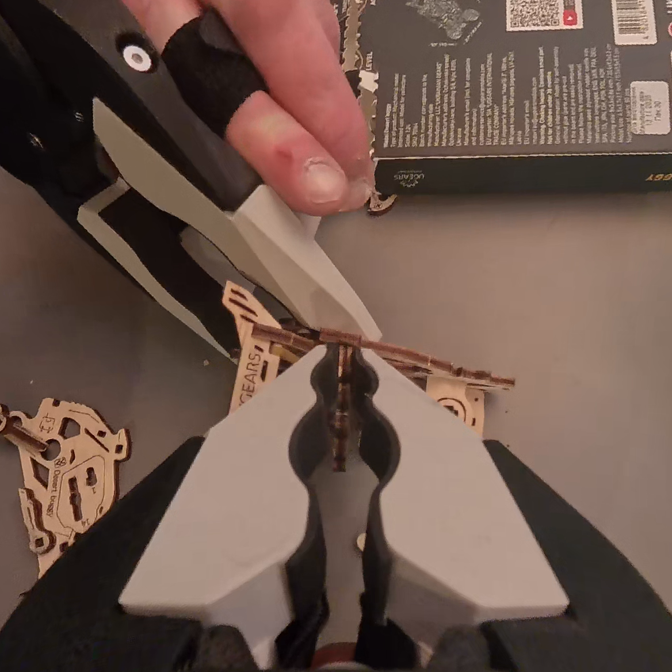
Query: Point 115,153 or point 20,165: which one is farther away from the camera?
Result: point 20,165
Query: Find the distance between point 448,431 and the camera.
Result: 93 mm
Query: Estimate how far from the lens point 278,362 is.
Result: 140 mm
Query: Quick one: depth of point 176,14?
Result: 129 mm
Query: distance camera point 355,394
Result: 128 mm
